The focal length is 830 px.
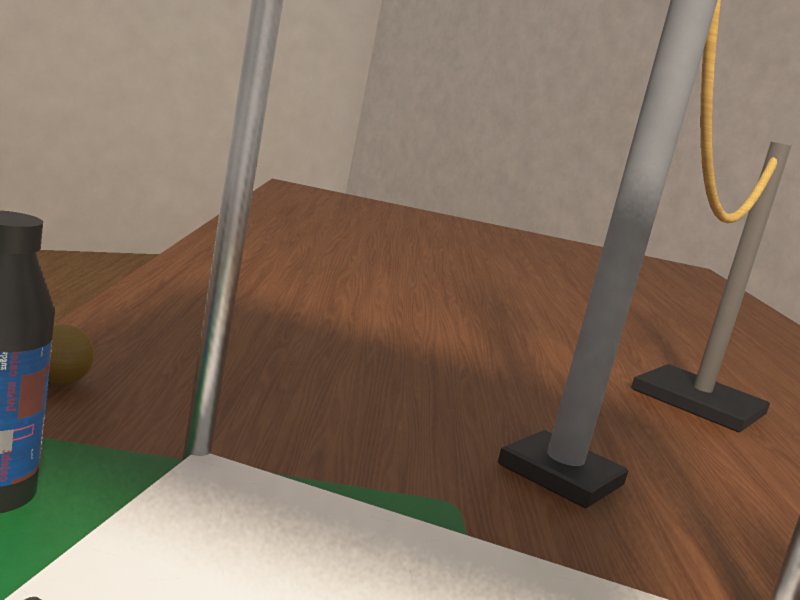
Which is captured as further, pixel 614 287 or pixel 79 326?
pixel 79 326

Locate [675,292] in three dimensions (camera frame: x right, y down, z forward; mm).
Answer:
(458, -12, 1371)

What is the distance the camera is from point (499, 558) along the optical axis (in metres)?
0.44

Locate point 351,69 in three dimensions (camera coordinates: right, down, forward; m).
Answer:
(-0.238, -1.129, 4.042)

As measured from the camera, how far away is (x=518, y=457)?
565 millimetres

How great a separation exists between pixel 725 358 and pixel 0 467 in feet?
2.78

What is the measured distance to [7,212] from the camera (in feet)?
1.29

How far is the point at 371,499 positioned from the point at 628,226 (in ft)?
0.77

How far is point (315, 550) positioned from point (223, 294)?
0.15m

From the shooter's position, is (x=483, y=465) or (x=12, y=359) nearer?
(x=12, y=359)

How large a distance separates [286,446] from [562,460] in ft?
0.61

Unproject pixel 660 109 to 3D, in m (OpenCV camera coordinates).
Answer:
(0.159, -0.116, 0.504)

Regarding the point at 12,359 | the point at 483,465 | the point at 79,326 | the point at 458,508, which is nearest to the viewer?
the point at 12,359

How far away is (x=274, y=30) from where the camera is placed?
1.399 ft

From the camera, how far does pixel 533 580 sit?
43.0 cm

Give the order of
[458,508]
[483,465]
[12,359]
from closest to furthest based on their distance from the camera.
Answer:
[12,359], [458,508], [483,465]

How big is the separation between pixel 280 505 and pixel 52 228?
3.32 meters

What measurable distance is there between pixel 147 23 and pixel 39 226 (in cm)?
332.9

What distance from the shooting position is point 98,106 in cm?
339.2

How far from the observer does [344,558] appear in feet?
1.36

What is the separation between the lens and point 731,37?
2595 millimetres

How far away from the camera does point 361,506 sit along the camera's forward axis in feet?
1.53
